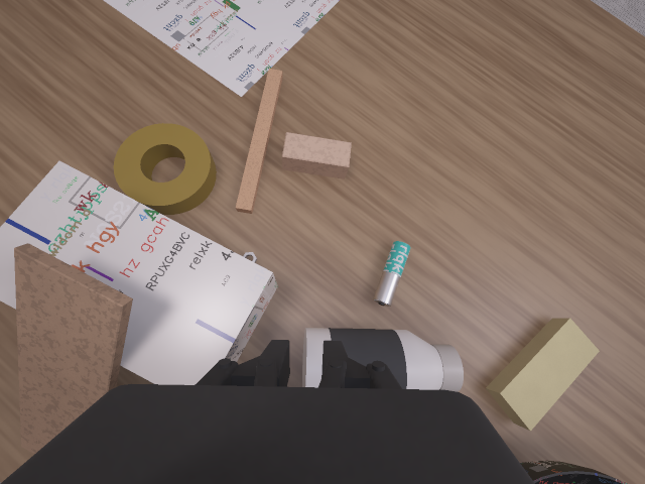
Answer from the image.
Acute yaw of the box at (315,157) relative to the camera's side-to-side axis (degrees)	7
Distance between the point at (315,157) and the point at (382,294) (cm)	11.8
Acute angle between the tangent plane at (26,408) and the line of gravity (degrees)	49
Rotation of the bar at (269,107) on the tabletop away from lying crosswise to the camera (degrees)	82
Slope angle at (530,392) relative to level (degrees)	0
